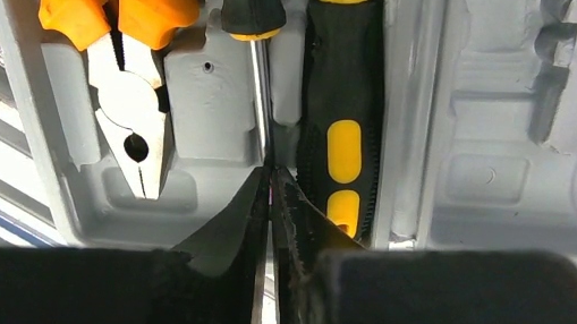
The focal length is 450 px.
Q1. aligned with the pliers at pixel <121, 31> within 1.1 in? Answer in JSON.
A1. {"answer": false}

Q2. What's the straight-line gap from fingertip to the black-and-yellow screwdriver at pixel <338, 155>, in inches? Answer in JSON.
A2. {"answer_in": 1.2}

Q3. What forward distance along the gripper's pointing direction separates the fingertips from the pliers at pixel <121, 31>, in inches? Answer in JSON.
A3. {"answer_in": 0.8}

